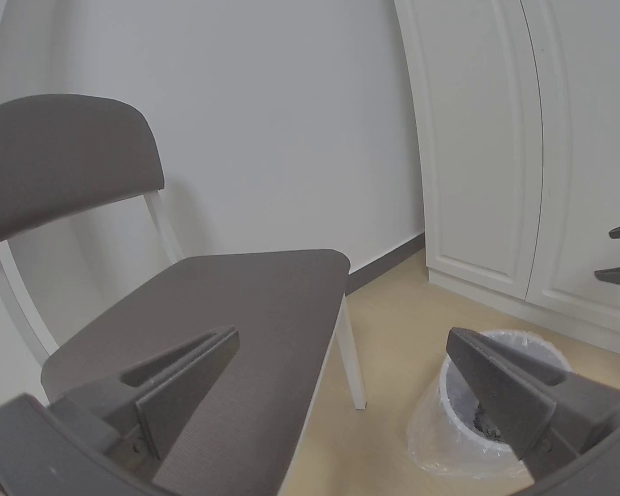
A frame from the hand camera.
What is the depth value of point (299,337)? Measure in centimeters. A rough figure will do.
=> The depth is 21 centimeters.
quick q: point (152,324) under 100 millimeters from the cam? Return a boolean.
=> False
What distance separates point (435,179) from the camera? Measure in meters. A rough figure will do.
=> The depth is 0.68 meters.
